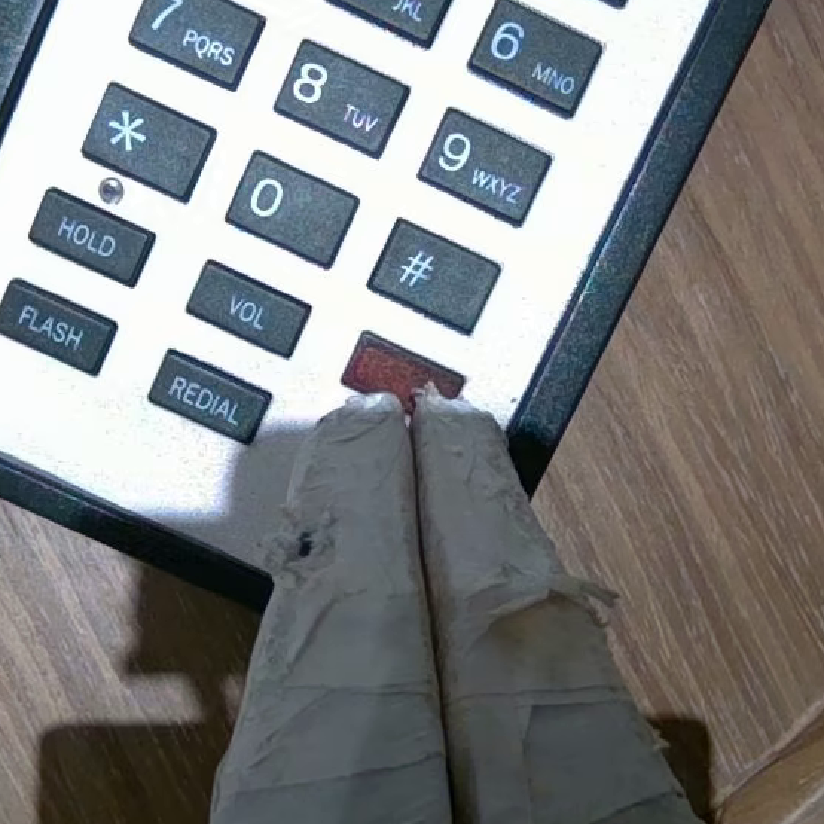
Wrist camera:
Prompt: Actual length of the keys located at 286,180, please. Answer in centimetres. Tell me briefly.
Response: Roughly 1.5 cm.

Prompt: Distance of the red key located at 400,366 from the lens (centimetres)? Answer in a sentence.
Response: I'd say 12.7 cm.

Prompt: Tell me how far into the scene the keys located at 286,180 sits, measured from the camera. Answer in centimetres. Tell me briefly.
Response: Maybe 12.2 cm.

